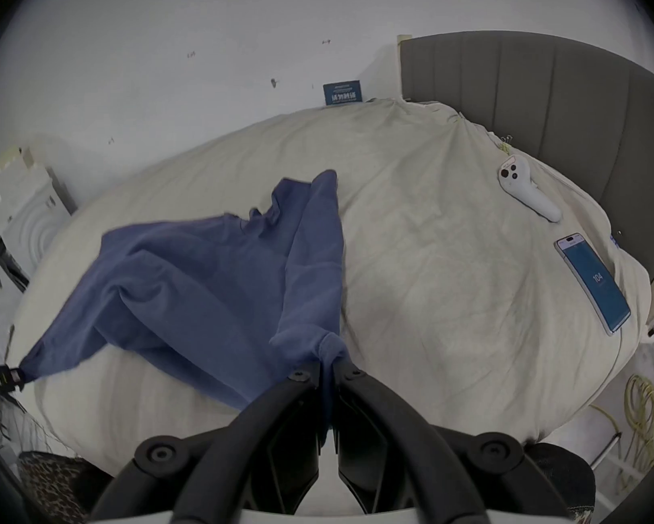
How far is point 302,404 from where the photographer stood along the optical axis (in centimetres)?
7.2

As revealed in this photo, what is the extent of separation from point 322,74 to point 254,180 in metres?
0.82

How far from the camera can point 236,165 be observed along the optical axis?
19.90 inches

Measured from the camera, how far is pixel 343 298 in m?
0.22

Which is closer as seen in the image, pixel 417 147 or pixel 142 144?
pixel 417 147

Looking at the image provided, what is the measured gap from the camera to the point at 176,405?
16.5 cm

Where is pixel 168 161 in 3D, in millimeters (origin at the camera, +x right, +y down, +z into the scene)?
(-736, -462, 827)

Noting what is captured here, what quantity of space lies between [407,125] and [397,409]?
24.64 inches

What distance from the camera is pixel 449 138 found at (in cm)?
40.6

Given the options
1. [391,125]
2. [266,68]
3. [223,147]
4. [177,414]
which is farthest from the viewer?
[266,68]

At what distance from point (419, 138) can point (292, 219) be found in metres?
0.36

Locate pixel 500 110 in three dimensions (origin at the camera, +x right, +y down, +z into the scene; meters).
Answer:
(0.398, -0.349, 0.349)

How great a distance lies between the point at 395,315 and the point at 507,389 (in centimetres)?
12.6

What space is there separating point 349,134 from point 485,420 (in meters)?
0.59

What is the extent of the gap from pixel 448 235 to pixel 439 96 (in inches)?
25.29

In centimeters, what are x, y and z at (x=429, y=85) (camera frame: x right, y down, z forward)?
(35.9, -62.2, 59.4)

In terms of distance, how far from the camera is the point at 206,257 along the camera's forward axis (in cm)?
25.1

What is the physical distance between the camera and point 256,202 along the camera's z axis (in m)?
0.36

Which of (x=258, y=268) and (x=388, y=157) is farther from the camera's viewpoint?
(x=388, y=157)

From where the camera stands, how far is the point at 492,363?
0.494ft

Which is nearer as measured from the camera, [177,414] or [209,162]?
[177,414]

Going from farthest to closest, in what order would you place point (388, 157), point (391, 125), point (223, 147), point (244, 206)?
point (223, 147)
point (391, 125)
point (388, 157)
point (244, 206)

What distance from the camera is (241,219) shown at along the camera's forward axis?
11.94 inches
